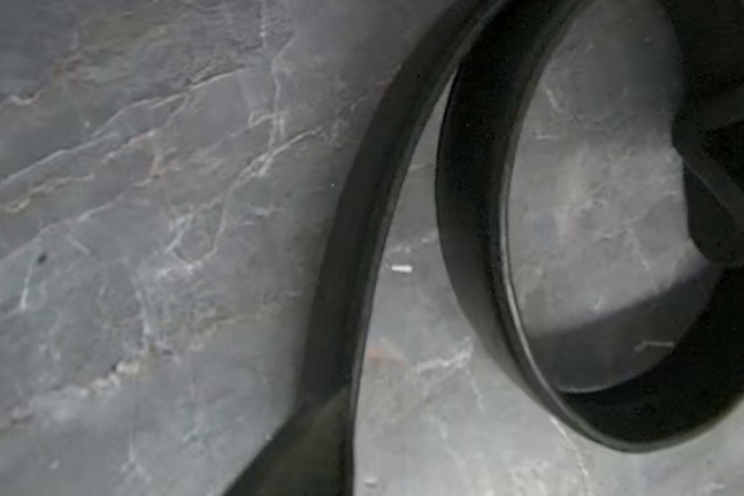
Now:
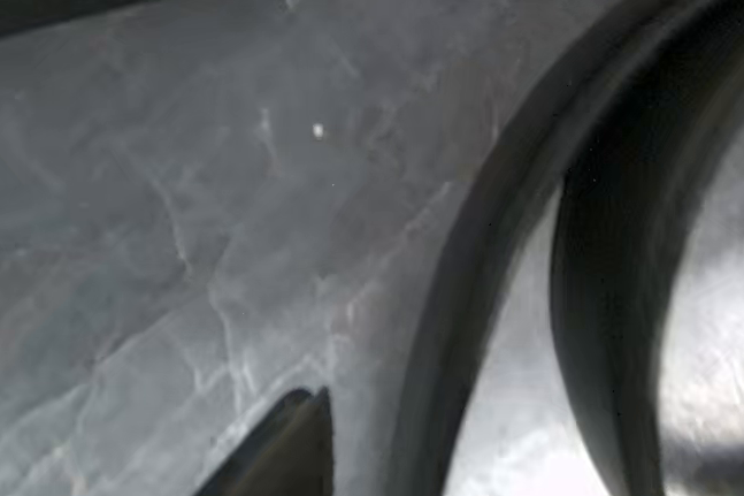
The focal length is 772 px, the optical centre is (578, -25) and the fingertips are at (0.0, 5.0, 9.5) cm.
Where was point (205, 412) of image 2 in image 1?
[249, 140]
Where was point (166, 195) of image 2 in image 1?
out of view
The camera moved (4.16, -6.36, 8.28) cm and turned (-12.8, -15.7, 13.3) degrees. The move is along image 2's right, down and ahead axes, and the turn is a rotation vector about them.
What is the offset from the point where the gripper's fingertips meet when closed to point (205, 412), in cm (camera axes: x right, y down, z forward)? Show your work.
In image 1: (249, 140)
Lens distortion: small
With the camera's turn undone = (249, 140) rotated by (12.8, 15.7, -13.3) degrees = (505, 1)
Shift in y = 1 - 412 = -411 px
Pixels from centre = 1 - (-25) = 26 px
Depth = (focal length * move down - pixels from centre * move ahead) / shift = (772 * (-6.36) - 26 * 8.28) / (-411) = (-4909.92 - 215.28) / (-411) = -5125.2 / (-411) = 12.5 cm
Right of the camera: about -6.1 cm
Down from the camera: about 6.6 cm
Offset = (right, down, depth) - fingertips = (-6.1, 6.6, 12.5) - (0.0, 5.0, 9.5) = (-6.1, 1.6, 3.0) cm
If I closed now, would that point be between the fingertips? no
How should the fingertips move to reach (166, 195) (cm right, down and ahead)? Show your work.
In image 1: out of view, so can't triangulate
Estimated depth: about 12.9 cm
Right of the camera: about -6.9 cm
Down from the camera: about 3.4 cm
Offset = (right, down, depth) - fingertips = (-6.9, 3.4, 12.9) - (0.0, 5.0, 9.5) = (-6.9, -1.6, 3.4) cm
If I closed now, would that point be between the fingertips? no
